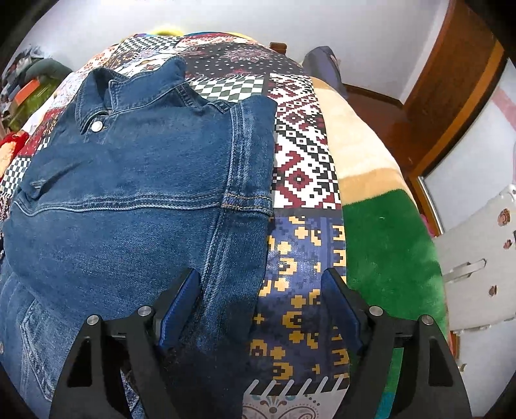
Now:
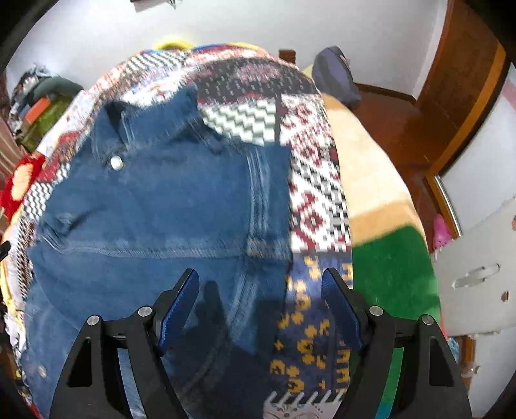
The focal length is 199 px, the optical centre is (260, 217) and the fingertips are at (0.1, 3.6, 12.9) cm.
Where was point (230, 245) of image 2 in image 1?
[205, 197]
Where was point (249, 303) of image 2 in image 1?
[222, 262]
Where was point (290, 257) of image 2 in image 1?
[271, 211]
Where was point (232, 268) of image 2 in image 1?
[204, 221]
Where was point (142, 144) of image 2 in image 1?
[125, 109]
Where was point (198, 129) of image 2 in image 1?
[183, 93]
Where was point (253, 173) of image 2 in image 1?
[235, 123]
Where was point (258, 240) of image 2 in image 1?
[235, 192]
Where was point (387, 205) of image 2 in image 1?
[377, 170]
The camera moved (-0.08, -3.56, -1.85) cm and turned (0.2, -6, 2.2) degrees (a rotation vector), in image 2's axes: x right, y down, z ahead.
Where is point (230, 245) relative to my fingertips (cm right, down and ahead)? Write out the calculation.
Same point in image 1: (205, 197)
Lens distortion: small
With the camera's turn undone = (205, 197) rotated by (-0.2, 6, -2.2) degrees = (226, 200)
Disparity in y = 200 - 245 = -45 px
Pixels from centre = 200 - 217 = -17 px
Depth = (focal length * move down - pixels from centre * move ahead) / disparity = (199 * (-3.56) - (-17) * (-1.85)) / (-45) = (-708.44 - 31.45) / (-45) = -739.89 / (-45) = 16.4 cm
Right of the camera = (x - centre x) * depth / focal length = (230 - 260) * 16.4 / 199 = -2.5 cm
Down from the camera = (y - centre y) * depth / focal length = (245 - 217) * 16.4 / 199 = 2.3 cm
Offset = (right, down, depth) - fingertips = (-2.5, 2.3, 16.4) - (0.1, 3.6, 12.9) = (-2.6, -1.3, 3.5) cm
Would closing now pinch that exact spot? no
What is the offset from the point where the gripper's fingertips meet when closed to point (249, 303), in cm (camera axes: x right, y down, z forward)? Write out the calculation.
Same point in image 1: (222, 262)
Lens distortion: too large to triangulate
Depth: about 13.5 cm
Right of the camera: about -0.8 cm
Down from the camera: about 6.3 cm
Offset = (right, down, depth) - fingertips = (-0.8, 6.3, 13.5) - (0.1, 3.6, 12.9) = (-0.9, 2.7, 0.6) cm
Would closing now pinch that exact spot? no
